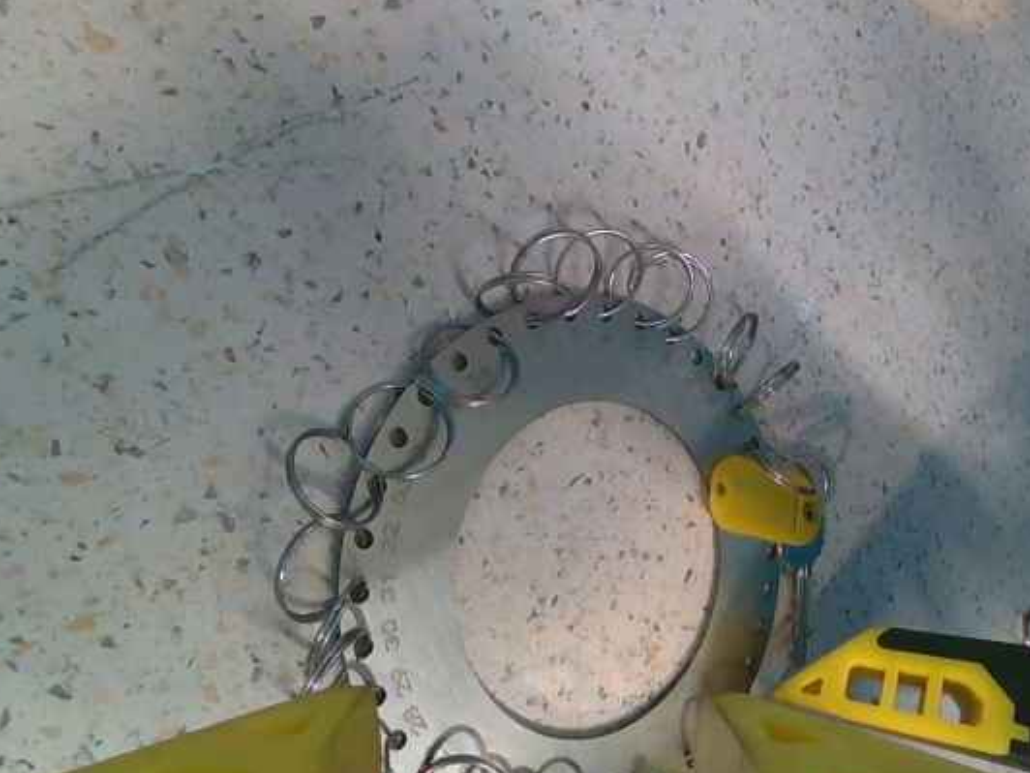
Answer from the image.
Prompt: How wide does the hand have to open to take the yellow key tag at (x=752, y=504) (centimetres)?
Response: 1.8 cm

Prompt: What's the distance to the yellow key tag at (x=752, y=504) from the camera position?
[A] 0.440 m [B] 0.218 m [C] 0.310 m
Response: B

